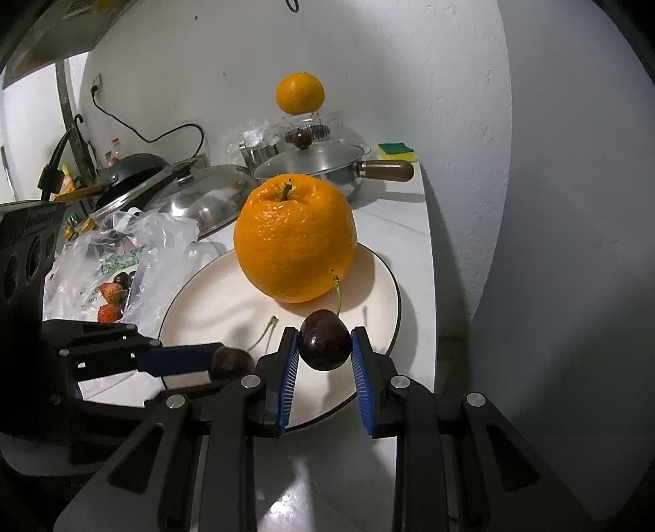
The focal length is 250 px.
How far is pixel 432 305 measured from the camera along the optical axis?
0.19m

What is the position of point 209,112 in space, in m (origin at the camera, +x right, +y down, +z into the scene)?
(-0.333, -0.455, 0.581)

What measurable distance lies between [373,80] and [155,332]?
1.985ft

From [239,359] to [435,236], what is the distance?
2.129 ft

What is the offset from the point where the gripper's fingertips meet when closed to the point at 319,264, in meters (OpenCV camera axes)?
(-0.003, -0.039, 0.028)

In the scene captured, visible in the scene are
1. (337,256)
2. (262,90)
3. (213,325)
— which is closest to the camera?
(337,256)

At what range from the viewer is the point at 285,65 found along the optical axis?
46.0 centimetres

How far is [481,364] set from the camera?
43.9 centimetres

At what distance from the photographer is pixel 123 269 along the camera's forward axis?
13.42 inches

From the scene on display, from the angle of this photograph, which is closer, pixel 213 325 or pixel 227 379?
pixel 227 379

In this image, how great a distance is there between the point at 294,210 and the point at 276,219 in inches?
0.49

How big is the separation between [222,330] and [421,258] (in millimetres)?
194

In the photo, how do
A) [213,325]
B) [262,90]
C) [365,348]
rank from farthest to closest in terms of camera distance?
[262,90] → [213,325] → [365,348]

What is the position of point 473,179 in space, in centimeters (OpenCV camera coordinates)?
(37.0, -22.0, 51.5)

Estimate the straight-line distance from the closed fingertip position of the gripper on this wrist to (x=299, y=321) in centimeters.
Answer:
6.1

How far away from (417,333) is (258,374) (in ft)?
0.42

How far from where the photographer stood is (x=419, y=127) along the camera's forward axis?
48.4cm

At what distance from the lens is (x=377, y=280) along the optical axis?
188 millimetres

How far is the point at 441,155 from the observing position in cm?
50.9

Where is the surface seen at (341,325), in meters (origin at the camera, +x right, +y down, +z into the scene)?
(0.008, 0.026, 0.113)

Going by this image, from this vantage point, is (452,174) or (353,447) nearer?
(353,447)

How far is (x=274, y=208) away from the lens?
0.15 m

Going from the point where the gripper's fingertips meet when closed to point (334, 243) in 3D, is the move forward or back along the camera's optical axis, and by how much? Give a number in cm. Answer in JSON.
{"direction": "forward", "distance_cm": 2.8}

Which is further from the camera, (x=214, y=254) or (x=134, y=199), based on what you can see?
(x=134, y=199)

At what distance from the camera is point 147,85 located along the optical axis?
53.5cm

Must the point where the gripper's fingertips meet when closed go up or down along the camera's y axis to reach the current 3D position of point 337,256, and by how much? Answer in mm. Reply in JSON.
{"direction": "up", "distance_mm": 44}

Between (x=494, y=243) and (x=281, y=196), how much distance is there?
2.237 ft
